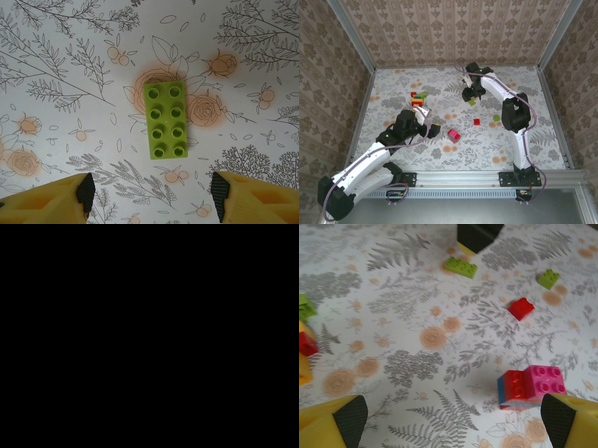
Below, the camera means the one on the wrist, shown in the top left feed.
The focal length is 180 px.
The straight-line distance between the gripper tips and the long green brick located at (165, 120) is 6 cm.
